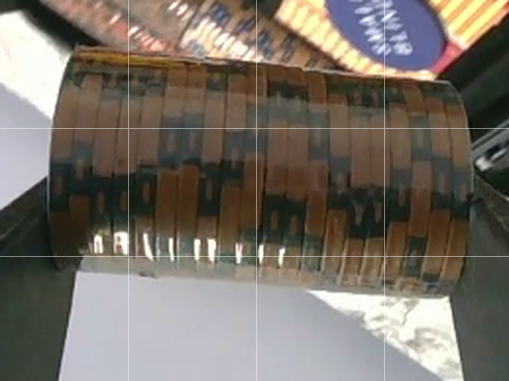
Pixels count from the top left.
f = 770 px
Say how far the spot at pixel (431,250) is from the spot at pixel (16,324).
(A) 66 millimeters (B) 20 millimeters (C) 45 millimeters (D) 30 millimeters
(A) 66 millimeters
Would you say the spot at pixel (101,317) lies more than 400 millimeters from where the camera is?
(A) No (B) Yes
(B) Yes
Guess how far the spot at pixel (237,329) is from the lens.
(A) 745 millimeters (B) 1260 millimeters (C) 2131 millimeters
(A) 745 millimeters
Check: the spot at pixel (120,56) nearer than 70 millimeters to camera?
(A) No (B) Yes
(A) No
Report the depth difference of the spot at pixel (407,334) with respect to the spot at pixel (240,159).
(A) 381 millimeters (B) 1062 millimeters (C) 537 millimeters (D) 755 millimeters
(C) 537 millimeters
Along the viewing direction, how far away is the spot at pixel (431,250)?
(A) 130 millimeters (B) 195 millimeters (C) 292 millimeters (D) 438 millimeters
(A) 130 millimeters
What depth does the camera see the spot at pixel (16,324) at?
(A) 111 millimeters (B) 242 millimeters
(A) 111 millimeters
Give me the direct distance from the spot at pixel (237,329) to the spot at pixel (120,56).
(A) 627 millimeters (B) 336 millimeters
(A) 627 millimeters
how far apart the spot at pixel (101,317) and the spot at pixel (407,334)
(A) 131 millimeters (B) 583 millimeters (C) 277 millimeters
(C) 277 millimeters
